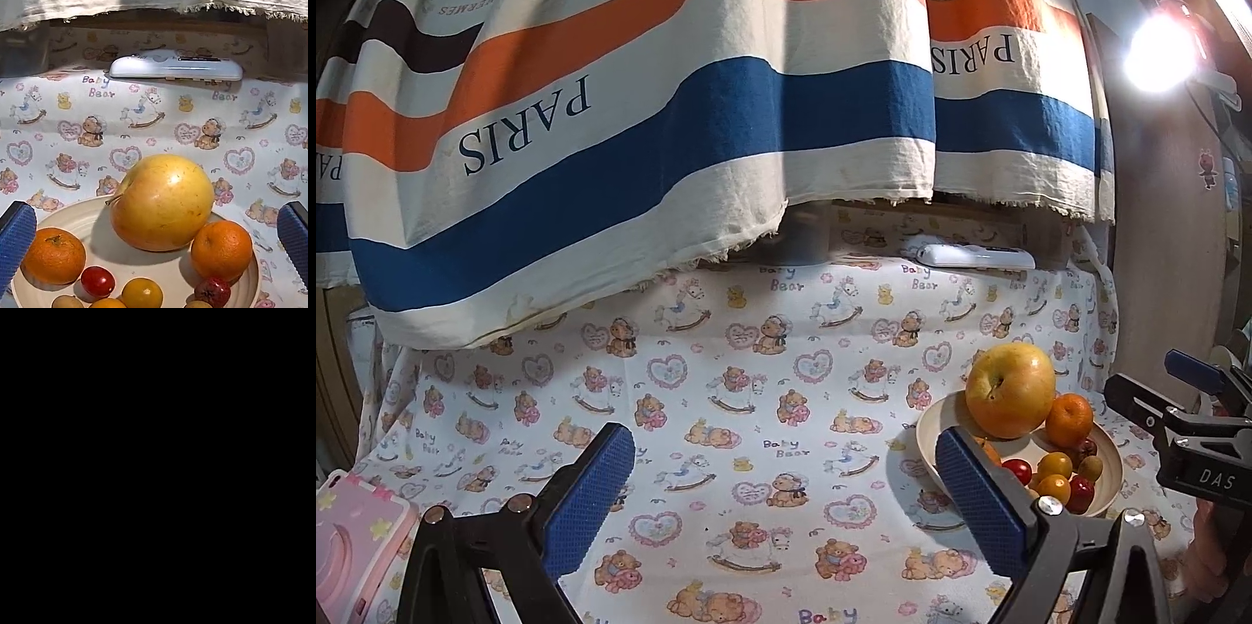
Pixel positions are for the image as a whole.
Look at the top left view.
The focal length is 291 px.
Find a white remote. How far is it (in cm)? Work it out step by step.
Pixel: (175, 70)
Endpoints: (112, 63), (241, 66)
Size in pixels = √((241 - 112)² + (66 - 63)²) = 129 px
Real size ≈ 13.5 cm
Depth = focal length · real size / size in pixels = 291 · 13.5 / 129 = 30.5 cm
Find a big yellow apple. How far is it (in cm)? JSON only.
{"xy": [162, 209], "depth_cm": 21.5}
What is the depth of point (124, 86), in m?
0.305
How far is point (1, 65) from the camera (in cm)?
31.3
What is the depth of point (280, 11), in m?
0.231
